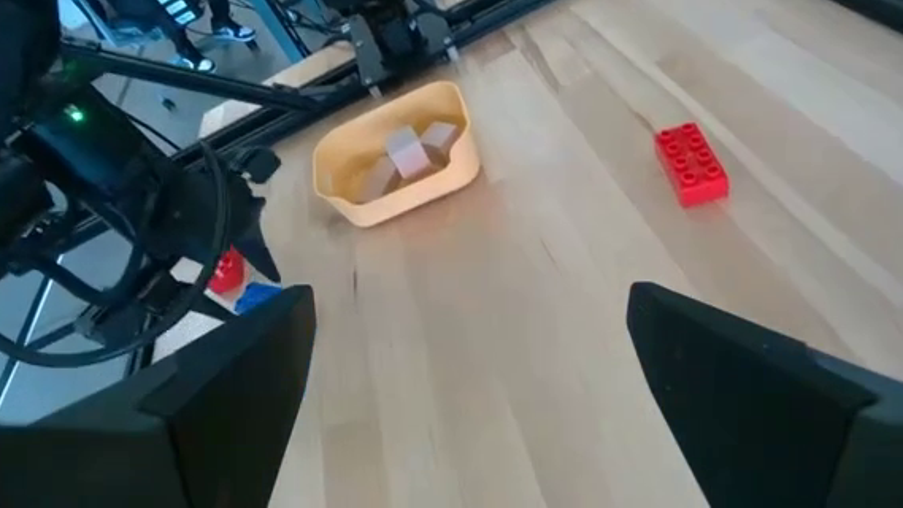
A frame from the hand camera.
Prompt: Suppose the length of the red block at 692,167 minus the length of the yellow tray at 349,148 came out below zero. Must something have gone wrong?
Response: no

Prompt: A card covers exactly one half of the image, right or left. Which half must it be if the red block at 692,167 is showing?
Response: left

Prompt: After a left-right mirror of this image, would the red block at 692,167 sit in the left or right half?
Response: left

